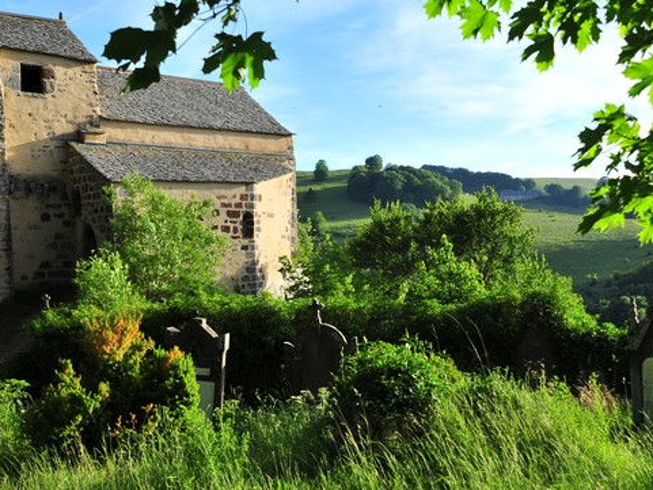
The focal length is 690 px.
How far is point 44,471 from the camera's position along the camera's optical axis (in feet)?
20.5

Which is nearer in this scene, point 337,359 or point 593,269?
point 337,359

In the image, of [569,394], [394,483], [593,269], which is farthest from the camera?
[593,269]

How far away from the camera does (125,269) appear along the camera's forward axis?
17.6m

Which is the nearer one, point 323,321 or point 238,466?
point 238,466

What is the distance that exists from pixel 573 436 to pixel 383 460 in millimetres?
1619

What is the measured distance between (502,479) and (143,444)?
3.25 m

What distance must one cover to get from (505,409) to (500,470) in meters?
0.92

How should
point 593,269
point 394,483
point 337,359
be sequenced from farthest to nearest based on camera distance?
point 593,269 > point 337,359 > point 394,483

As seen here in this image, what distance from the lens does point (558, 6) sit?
4.84m

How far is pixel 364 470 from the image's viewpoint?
5411 mm

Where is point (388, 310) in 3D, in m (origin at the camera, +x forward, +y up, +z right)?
(11.64, -1.09, 1.05)

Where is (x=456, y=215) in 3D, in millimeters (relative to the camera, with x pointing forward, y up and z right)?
(35393, 1511, 6621)

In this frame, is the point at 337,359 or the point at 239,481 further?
the point at 337,359

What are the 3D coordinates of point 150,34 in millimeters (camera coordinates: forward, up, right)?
(2708, 816, -685)

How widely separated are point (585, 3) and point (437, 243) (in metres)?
30.1

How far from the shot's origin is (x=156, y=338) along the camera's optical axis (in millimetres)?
12870

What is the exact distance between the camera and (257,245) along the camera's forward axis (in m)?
23.7

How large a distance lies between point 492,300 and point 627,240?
196 feet

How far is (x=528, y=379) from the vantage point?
8.68m

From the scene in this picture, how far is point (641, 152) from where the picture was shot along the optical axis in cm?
458

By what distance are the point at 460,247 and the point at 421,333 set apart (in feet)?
81.4

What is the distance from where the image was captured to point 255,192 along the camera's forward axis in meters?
23.5
